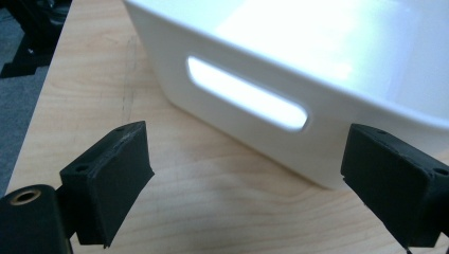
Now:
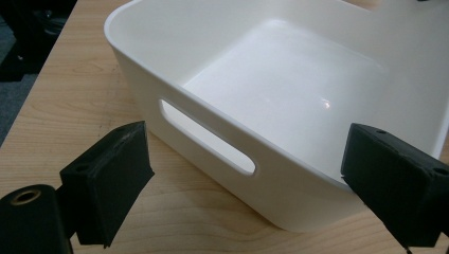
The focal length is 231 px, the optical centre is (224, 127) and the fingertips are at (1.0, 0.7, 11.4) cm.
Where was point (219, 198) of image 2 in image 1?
[253, 162]
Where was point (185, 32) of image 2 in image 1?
out of view
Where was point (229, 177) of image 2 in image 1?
[266, 138]
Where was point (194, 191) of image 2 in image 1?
[227, 156]
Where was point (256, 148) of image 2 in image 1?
[312, 93]
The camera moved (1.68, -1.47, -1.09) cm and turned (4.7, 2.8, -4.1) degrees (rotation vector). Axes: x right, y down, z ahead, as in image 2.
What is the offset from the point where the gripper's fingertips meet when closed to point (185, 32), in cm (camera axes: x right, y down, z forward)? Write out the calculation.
Same point in image 1: out of view, so can't triangulate
Depth ≈ 21.9 cm
Right of the camera = (x − centre x) × depth / focal length = (185 − 224) × 21.9 / 231 = -3.7 cm
Down from the camera = (y − centre y) × depth / focal length = (32 − 127) × 21.9 / 231 = -9.0 cm
Offset = (right, down, depth) − fingertips = (-3.7, -9.0, 21.9) − (1.0, 0.7, 11.4) = (-4.7, -9.7, 10.5) cm
Between the fingers? no
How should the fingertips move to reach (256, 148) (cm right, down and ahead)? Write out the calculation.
Same point in image 1: (312, 93)
Lens distortion: small
With the camera's turn undone = (312, 93) rotated by (-4.7, -2.8, 4.1) degrees = (300, 118)
Shift in x = 300 − 256 = 44 px
Pixels from centre = 300 − 224 = 76 px
Depth = (focal length × move right − pixels from centre × move ahead) / shift = (231 × 1.68 − 76 × (-1.09)) / 44 = (388.08 − (-82.84)) / 44 = 470.92 / 44 = 10.7 cm
Right of the camera = (x − centre x) × depth / focal length = (256 − 224) × 10.7 / 231 = 1.5 cm
Down from the camera = (y − centre y) × depth / focal length = (148 − 127) × 10.7 / 231 = 1.0 cm
Offset = (right, down, depth) − fingertips = (1.5, 1.0, 10.7) − (1.0, 0.7, 11.4) = (0.5, 0.3, -0.7) cm
Between the fingers? yes
